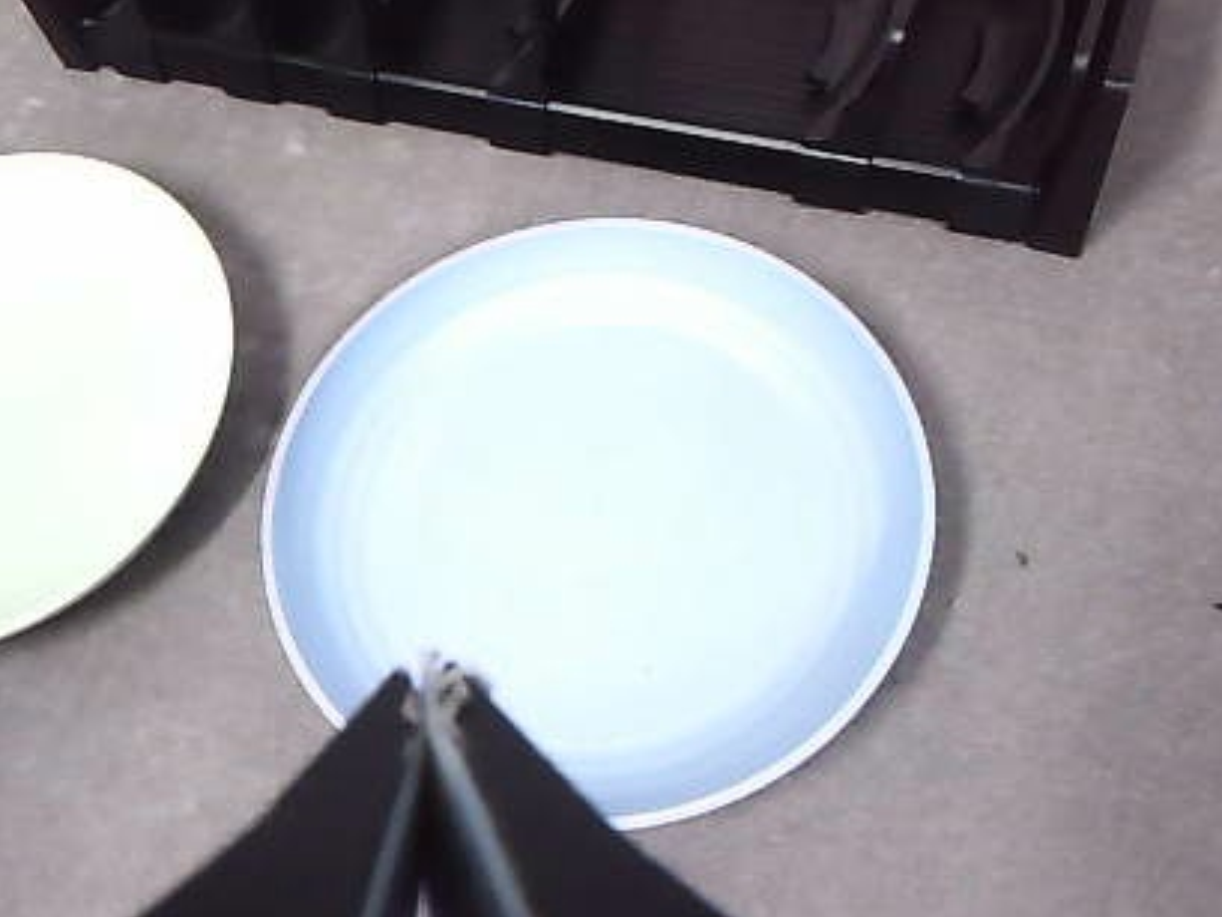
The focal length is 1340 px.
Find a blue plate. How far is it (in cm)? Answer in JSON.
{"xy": [608, 467], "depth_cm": 43.1}
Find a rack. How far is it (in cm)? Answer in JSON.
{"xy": [918, 64], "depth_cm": 46.0}
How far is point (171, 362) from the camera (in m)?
0.484
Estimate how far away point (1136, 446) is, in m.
0.399
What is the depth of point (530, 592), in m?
0.417
